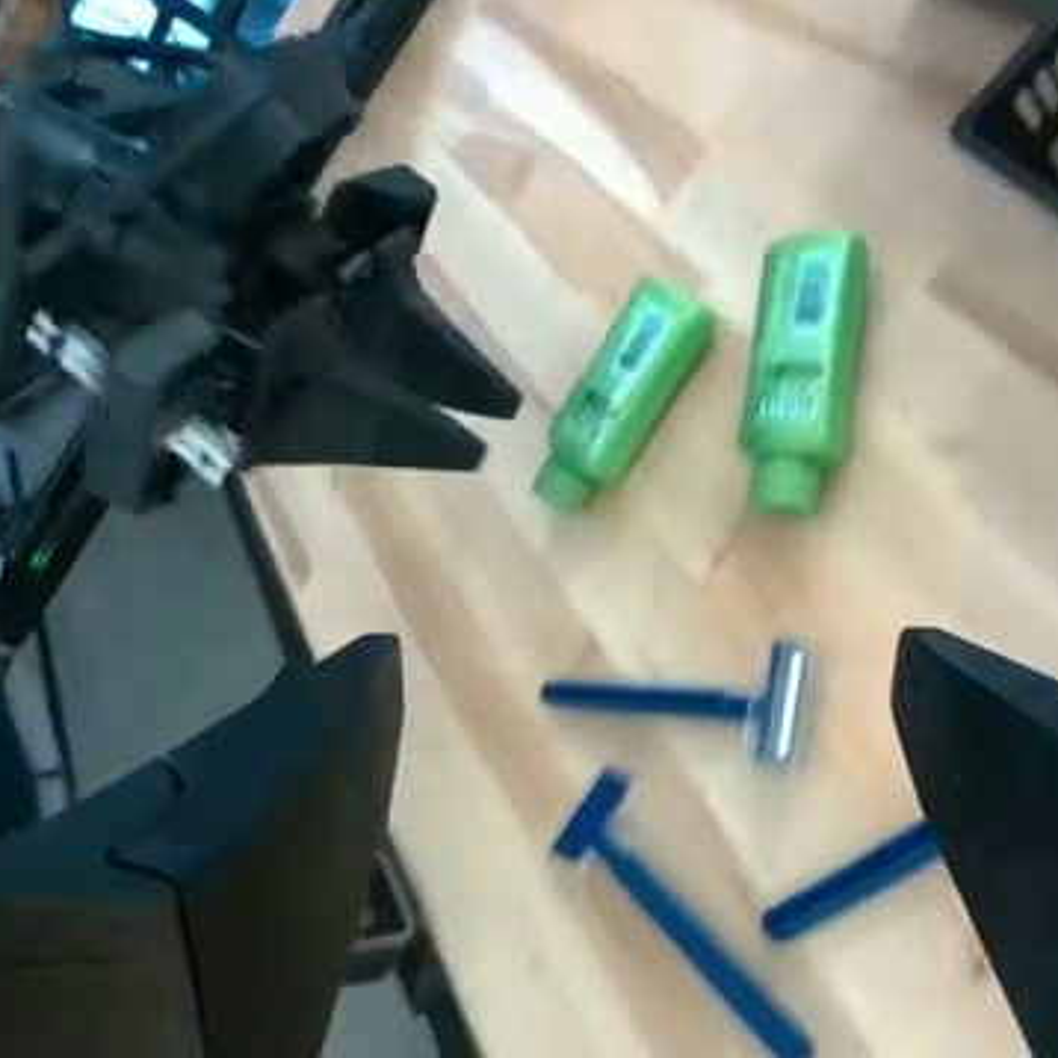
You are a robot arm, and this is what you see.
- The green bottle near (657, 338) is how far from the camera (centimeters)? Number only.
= 36.9
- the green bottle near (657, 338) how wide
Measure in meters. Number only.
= 0.034
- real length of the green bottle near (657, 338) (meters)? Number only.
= 0.100
